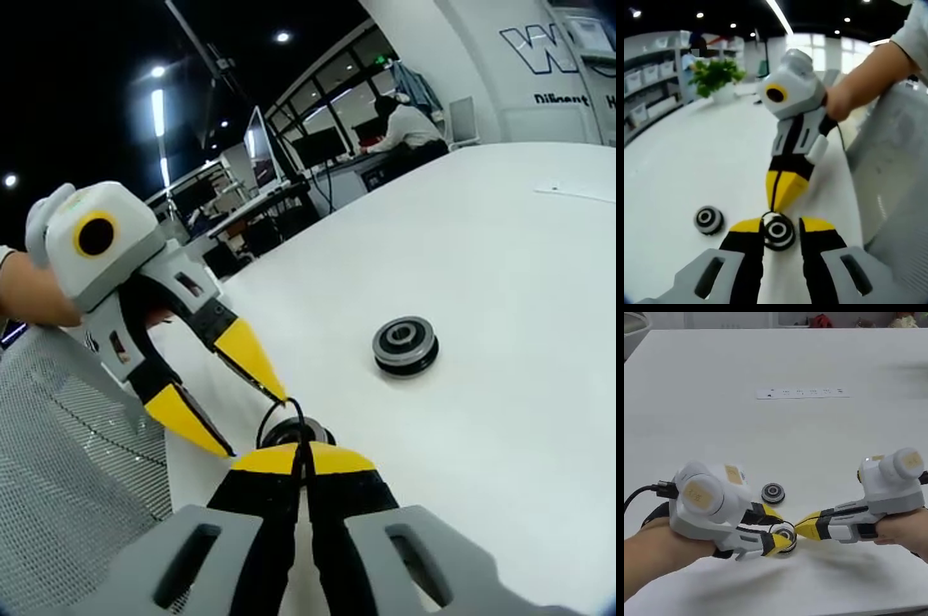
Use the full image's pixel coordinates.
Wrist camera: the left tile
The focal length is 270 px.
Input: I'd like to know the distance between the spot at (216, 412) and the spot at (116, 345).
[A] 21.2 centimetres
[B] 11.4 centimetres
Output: [B] 11.4 centimetres
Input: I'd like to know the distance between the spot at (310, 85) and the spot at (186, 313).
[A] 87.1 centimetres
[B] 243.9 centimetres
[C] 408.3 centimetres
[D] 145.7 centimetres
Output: [C] 408.3 centimetres
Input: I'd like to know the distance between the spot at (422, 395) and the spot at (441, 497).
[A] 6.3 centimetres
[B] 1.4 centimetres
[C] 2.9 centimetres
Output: [A] 6.3 centimetres
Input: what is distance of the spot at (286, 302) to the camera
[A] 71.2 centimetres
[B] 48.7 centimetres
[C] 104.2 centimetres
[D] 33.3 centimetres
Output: [D] 33.3 centimetres
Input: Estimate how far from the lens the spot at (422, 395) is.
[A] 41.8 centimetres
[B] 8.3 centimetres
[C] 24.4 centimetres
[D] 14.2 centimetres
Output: [D] 14.2 centimetres
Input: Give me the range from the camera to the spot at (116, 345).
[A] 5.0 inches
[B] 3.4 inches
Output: [A] 5.0 inches
